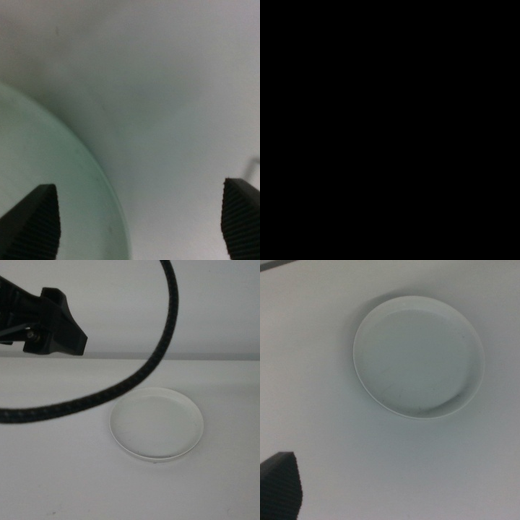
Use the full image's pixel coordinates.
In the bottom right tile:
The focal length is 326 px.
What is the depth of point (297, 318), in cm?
46.4
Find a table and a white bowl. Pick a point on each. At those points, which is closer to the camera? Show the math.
Table: at (276, 383), depth ≈ 42.4 cm
White bowl: at (418, 355), depth ≈ 47.9 cm
Compare the depths: 42.4 < 47.9
Closer: table
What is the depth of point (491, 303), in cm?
53.6
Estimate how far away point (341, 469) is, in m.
0.406
